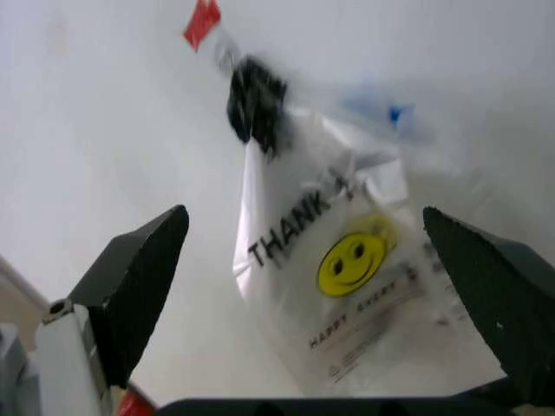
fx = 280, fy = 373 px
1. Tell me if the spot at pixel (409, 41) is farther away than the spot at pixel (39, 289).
No.
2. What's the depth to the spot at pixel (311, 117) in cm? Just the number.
35.7
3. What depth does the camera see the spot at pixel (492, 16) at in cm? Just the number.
29.5
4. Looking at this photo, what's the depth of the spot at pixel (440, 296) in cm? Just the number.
39.4
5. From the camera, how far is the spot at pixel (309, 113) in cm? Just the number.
35.7
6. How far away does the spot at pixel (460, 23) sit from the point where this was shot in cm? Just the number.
30.4
